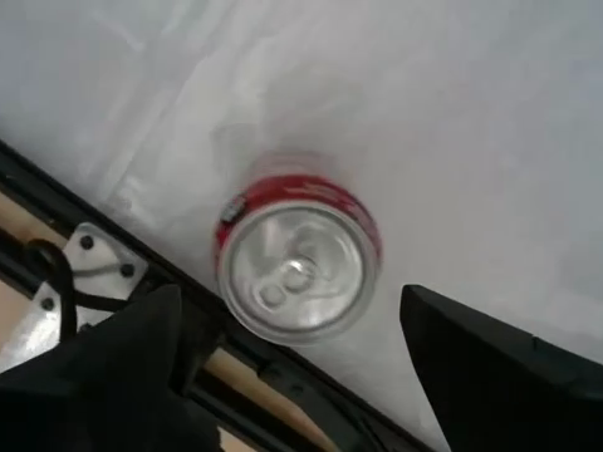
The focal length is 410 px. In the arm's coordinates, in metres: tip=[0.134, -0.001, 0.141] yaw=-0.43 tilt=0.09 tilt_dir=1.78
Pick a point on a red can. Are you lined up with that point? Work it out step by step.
Red can: pixel (298, 259)
Going straight down, the gripper lands at: (282, 221)
Error right in the image ≈ 0.008 m
Error up in the image ≈ -0.020 m
Image right, in the arm's axes = (cos(yaw), sin(yaw)) = (cos(-0.43), sin(-0.43)) = (0.909, -0.417)
Image up, in the arm's axes = (-sin(yaw), cos(yaw)) = (0.417, 0.909)
Move = error right × image right + error up × image up = 0.008 × (0.909, -0.417) + (-0.020) × (0.417, 0.909) = (-0.001, -0.022) m
Target = tip + move = (0.134, -0.001) + (-0.001, -0.022) = (0.133, -0.023) m
Length of the move = √((-0.001)² + (-0.022)²) = 0.022 m
Lined up (within 0.02 m)? 0.022 ≥ 0.02, so no
